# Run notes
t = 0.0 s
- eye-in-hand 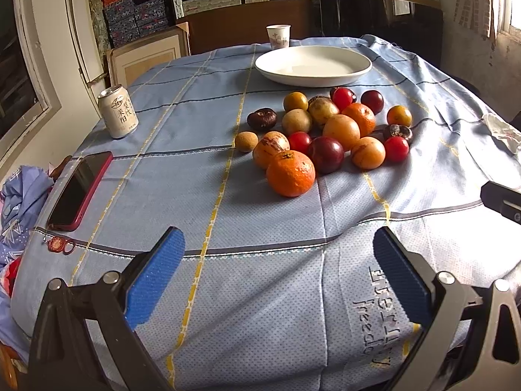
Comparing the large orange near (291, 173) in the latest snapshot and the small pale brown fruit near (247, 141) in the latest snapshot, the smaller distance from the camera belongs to the large orange.
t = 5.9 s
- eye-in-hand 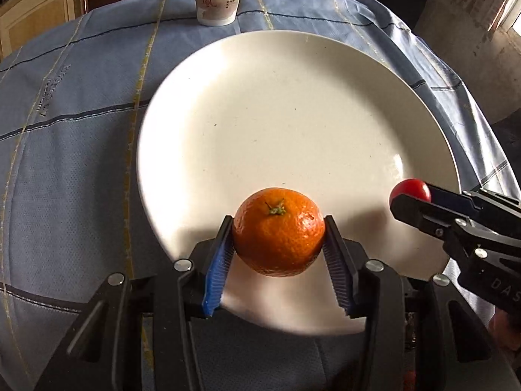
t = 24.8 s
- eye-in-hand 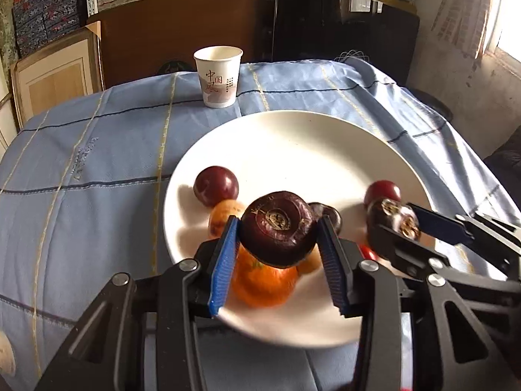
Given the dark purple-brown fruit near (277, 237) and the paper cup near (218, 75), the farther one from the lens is the paper cup.
